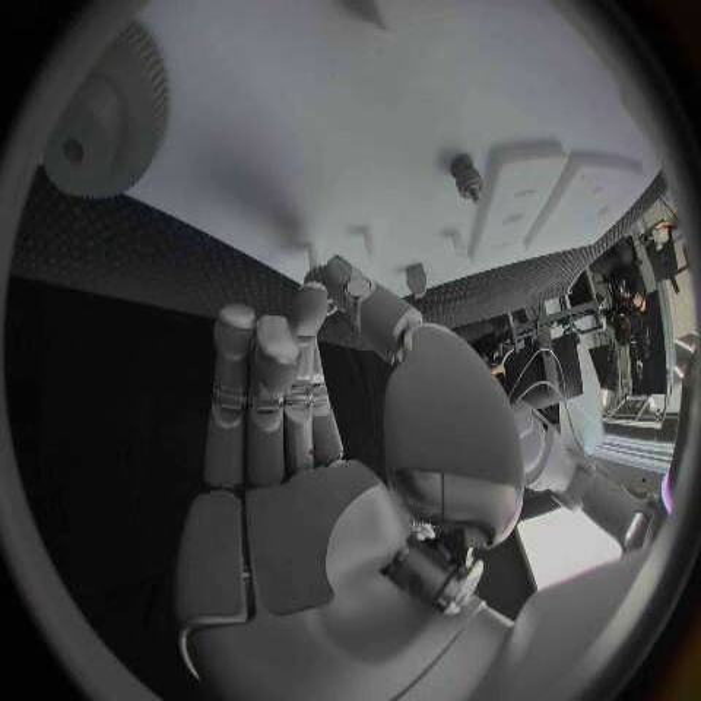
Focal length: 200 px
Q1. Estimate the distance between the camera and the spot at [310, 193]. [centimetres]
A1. 9.2

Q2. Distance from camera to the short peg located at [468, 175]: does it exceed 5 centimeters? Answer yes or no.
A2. Yes.

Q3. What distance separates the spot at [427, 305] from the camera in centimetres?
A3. 33.1

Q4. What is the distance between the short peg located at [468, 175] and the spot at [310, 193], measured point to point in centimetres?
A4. 8.2

